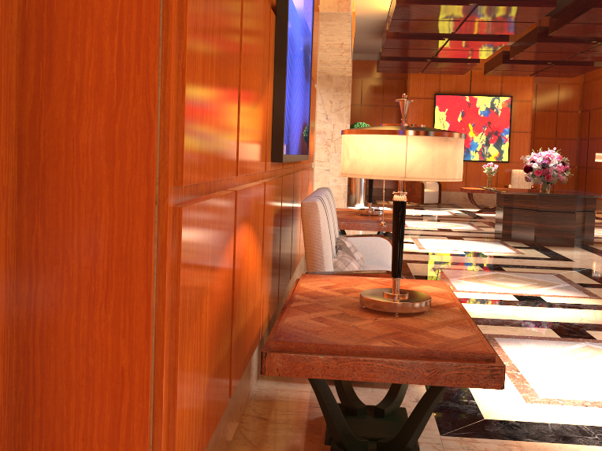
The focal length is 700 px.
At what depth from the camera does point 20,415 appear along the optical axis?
167cm

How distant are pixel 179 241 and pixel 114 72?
0.42m

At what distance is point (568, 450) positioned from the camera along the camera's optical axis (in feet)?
9.54

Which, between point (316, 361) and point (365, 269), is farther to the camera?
point (365, 269)

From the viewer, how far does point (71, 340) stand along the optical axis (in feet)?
5.39

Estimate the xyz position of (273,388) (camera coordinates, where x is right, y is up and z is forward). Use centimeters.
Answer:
(-14, -81, 353)

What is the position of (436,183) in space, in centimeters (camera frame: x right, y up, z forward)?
(343, 106, 1770)

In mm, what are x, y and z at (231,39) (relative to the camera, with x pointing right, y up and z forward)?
(-222, 592, 2200)

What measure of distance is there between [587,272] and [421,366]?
20.2 ft

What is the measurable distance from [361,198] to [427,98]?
13.0 ft

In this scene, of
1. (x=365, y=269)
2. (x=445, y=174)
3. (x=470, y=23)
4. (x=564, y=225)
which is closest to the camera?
(x=445, y=174)

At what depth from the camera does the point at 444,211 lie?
51.4 ft

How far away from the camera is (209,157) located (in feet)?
6.40

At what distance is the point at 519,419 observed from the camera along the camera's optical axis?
10.6 feet

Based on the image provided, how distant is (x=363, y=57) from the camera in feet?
66.8

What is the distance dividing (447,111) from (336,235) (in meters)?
14.3

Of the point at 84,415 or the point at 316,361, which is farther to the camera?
the point at 316,361

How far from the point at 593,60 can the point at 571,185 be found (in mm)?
6781

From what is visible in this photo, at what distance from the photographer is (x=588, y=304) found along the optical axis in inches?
233

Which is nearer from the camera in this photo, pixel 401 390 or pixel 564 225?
pixel 401 390

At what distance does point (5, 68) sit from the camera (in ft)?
5.01

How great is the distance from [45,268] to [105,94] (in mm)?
426

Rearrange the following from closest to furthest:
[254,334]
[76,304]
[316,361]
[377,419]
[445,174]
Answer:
[76,304] → [316,361] → [445,174] → [377,419] → [254,334]
